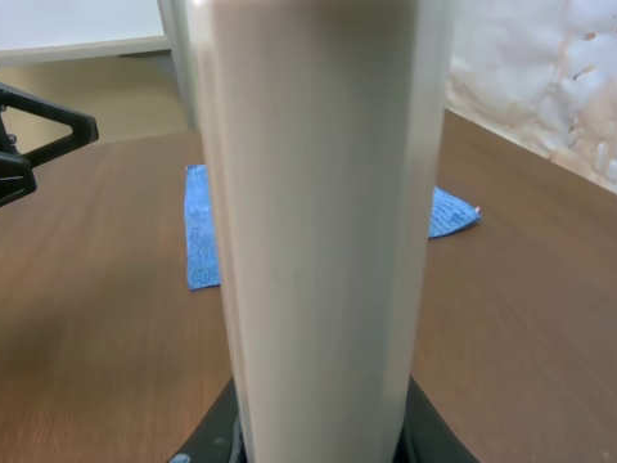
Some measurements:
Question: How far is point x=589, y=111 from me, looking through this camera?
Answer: About 51.0 centimetres.

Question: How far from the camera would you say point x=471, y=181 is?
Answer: About 54.5 centimetres.

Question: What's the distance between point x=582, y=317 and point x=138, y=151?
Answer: About 69.4 centimetres.

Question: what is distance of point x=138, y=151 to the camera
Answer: About 74.2 centimetres.

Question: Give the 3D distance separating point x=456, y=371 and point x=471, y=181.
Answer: About 31.6 centimetres.

